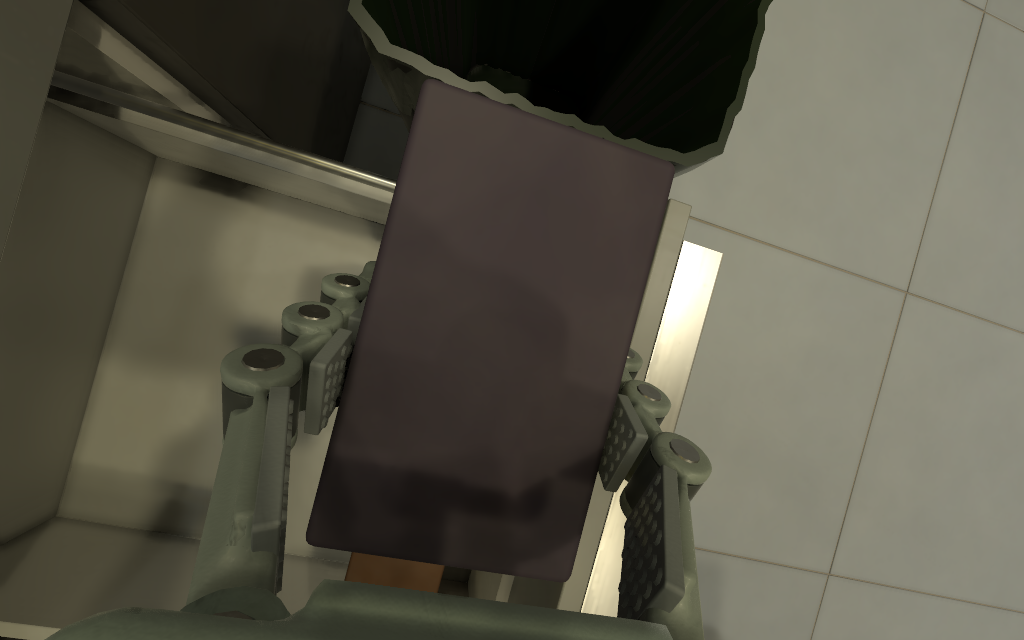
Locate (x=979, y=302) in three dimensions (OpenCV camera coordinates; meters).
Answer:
(0.999, -0.037, 0.829)

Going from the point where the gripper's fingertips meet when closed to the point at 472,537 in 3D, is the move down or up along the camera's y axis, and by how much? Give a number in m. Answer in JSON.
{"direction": "down", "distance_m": 0.054}

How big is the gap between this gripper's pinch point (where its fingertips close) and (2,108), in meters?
0.268

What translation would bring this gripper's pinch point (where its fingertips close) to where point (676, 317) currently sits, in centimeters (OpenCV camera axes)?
(12.6, -0.6, 12.5)

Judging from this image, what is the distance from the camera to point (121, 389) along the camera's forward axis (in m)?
0.426

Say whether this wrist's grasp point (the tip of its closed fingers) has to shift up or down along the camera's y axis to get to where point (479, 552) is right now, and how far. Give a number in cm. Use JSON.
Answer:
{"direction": "down", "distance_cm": 5.8}

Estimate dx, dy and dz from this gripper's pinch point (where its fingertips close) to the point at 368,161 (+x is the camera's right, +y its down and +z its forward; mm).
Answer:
(-223, -262, 481)

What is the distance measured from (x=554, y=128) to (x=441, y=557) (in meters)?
0.119

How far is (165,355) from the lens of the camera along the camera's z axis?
431 mm

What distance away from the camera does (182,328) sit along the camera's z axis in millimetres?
432

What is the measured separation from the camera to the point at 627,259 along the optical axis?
0.356 ft

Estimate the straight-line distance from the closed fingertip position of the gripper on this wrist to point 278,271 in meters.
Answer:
0.397

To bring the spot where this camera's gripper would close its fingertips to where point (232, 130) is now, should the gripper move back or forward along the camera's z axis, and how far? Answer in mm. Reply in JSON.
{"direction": "forward", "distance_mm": 127}

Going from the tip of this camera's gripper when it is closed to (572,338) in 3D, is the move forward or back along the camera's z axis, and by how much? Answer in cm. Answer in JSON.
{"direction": "back", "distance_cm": 4.2}

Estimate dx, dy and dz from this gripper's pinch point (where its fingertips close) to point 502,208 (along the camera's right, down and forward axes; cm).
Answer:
(0.8, -3.4, -4.7)

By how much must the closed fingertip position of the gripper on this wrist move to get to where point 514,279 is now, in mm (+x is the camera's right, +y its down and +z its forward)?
(11, -15, -46)

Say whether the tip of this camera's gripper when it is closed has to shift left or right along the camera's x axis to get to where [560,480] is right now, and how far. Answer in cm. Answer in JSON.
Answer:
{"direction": "right", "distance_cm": 2.4}

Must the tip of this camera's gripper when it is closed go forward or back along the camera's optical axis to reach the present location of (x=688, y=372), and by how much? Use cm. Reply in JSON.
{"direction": "forward", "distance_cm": 12.8}

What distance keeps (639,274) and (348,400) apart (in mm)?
85

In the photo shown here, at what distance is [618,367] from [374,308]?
2.67 inches
